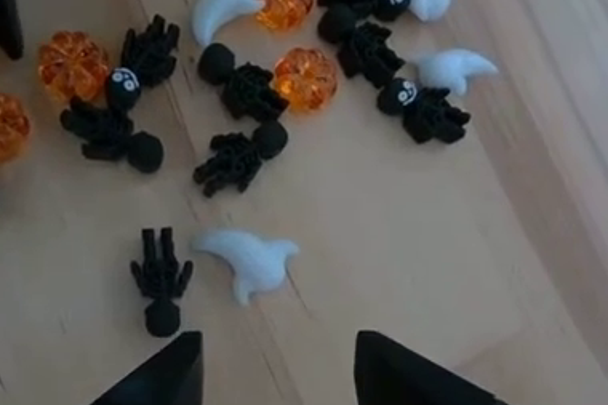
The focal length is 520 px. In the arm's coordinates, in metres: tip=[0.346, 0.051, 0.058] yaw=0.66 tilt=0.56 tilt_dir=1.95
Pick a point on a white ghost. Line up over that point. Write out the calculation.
White ghost: pixel (248, 263)
Going straight down, the gripper lands at: (224, 348)
Gap right in the image ≈ 0.007 m
Gap up in the image ≈ 0.027 m
Image right, in the arm's axes = (cos(yaw), sin(yaw)) = (cos(0.66), sin(0.66)) = (0.790, 0.613)
Image up, in the arm's axes = (-sin(yaw), cos(yaw)) = (-0.613, 0.790)
Move = gap right * image right + gap up * image up = 0.007 * (0.790, 0.613) + 0.027 * (-0.613, 0.790) = (-0.011, 0.026) m
Goal = tip + move = (0.346, 0.051) + (-0.011, 0.026) = (0.335, 0.077) m
Length of the move = sqrt((-0.011)^2 + 0.026^2) = 0.028 m
Lined up before the move (within 0.02 m)? 0.028 >= 0.02, so no
